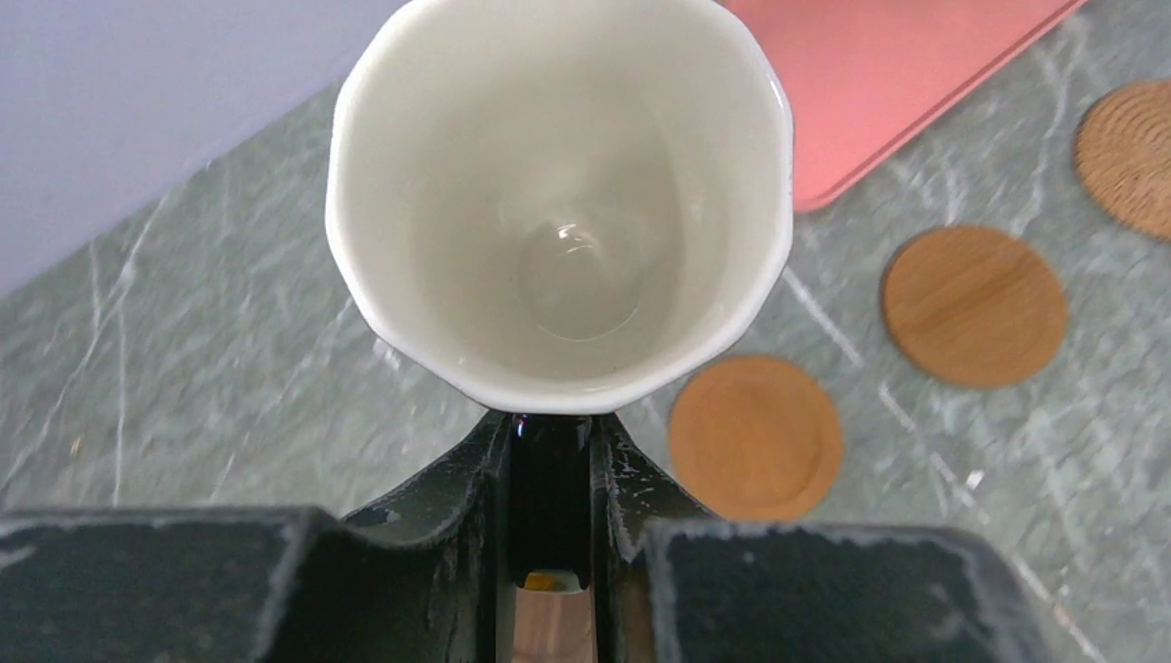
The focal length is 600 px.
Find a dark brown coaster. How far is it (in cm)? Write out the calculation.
Pixel: (974, 300)
Opposite edges: (883, 307), (1065, 307)
Span in pixels = 1065 - 883 = 182 px
Physical span: about 9.0 cm
Distance from the camera = focal length * physical span / span in pixels = 600 * 9.0 / 182 = 29.7 cm
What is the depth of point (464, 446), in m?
0.105
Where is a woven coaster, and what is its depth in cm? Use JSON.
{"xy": [1124, 134], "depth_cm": 32.5}
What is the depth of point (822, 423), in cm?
31.3
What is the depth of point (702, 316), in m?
0.113
